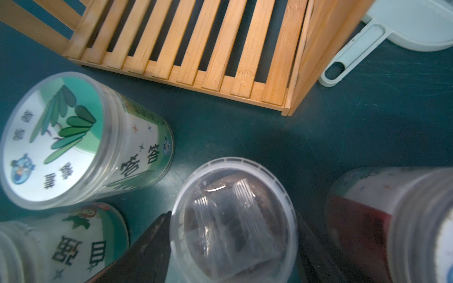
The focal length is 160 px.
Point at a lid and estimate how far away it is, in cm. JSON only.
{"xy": [52, 132], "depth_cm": 10.4}
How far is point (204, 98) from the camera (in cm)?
18.8
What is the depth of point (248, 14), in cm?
19.6
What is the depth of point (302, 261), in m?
0.08
